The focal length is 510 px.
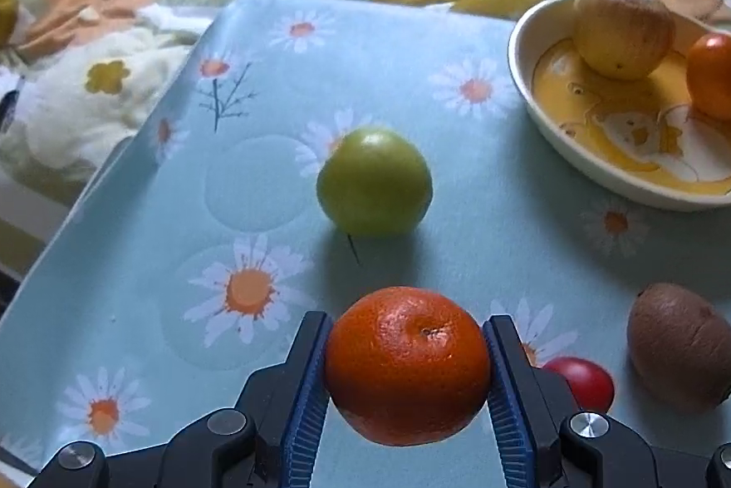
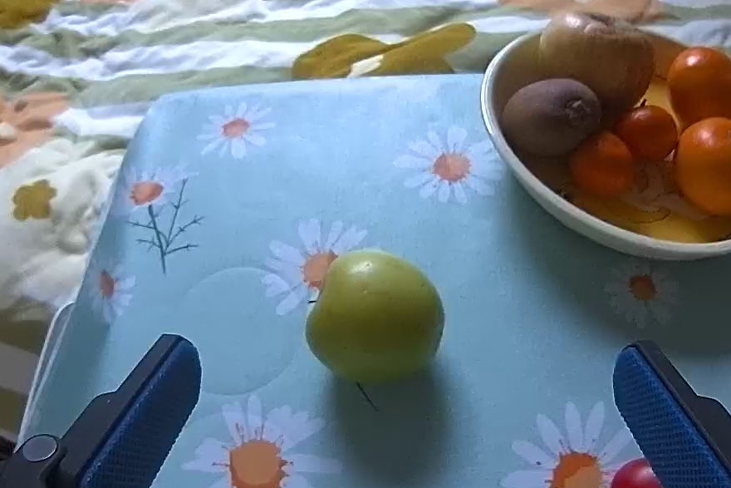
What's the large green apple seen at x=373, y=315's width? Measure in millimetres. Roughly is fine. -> About 52mm, judging by the image.
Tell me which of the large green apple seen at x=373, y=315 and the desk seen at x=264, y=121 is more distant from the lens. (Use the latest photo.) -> That's the desk.
